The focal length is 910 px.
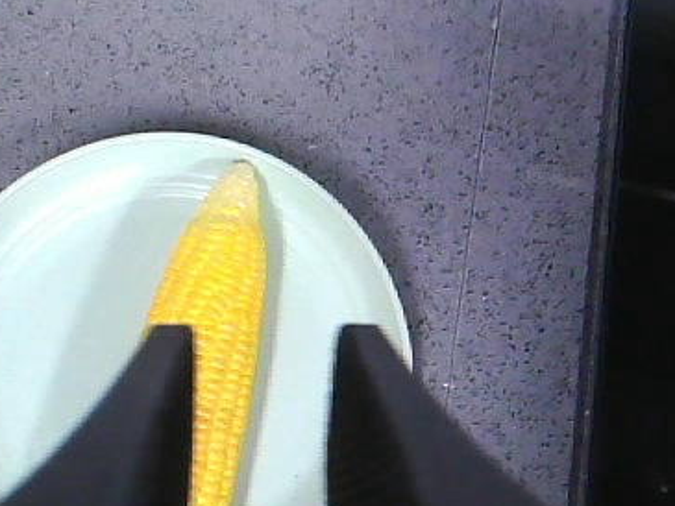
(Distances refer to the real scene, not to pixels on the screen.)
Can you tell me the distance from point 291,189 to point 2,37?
0.511 feet

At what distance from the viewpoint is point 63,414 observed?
0.368 metres

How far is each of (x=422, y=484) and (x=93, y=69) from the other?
36.3cm

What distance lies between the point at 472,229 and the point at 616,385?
0.086 metres

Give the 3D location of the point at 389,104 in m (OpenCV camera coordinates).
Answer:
(0.024, -0.069, 0.423)

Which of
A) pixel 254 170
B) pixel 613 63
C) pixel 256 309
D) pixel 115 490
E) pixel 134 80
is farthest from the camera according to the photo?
pixel 613 63

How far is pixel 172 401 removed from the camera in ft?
0.314

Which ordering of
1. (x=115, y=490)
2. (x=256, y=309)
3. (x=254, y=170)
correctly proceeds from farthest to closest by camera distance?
(x=254, y=170), (x=256, y=309), (x=115, y=490)

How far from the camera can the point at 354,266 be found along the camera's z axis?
15.06 inches

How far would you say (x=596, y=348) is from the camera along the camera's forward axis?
1.336 ft

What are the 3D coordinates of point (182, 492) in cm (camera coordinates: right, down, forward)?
(-1.8, 2.7, 10.6)

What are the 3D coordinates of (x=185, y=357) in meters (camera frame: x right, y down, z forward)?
(-0.018, 0.012, 0.108)

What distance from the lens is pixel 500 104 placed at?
1.412ft

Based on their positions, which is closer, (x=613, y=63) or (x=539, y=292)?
(x=539, y=292)

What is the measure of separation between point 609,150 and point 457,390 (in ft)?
0.438

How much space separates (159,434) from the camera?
3.49 inches

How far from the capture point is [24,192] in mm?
369

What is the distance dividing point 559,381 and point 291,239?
12.8cm

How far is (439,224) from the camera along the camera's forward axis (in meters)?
0.412

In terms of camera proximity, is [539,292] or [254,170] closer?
[254,170]

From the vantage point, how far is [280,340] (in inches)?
15.15

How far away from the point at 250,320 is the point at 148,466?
0.272m

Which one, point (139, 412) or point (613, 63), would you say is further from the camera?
point (613, 63)
